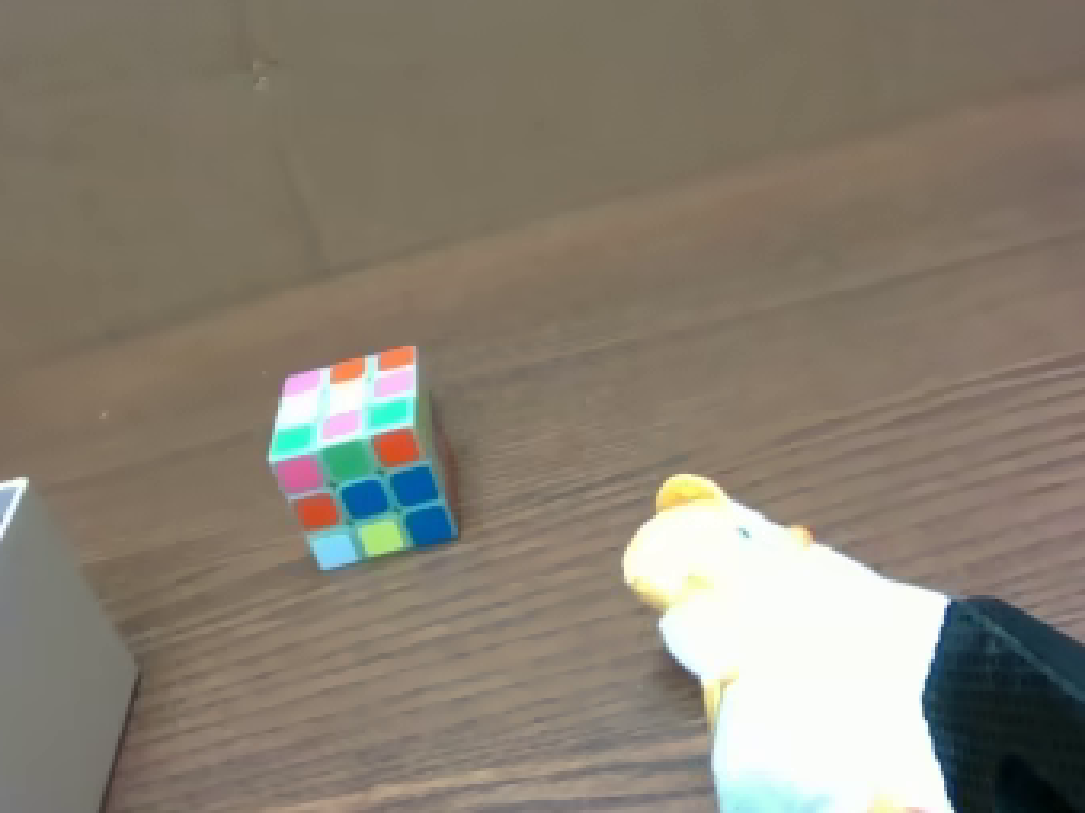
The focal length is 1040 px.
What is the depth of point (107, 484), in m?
0.51
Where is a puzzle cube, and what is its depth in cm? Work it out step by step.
Pixel: (356, 456)
Opposite edges: (332, 365), (383, 553)
Apparent size = √((383 − 332)² + (553 − 365)²) = 195 px
Physical size ≈ 7.6 cm
Depth = focal length × physical size ÷ apparent size = 1040 × 7.6 ÷ 195 = 40.5 cm
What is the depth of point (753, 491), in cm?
37.0
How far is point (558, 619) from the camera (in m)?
0.34
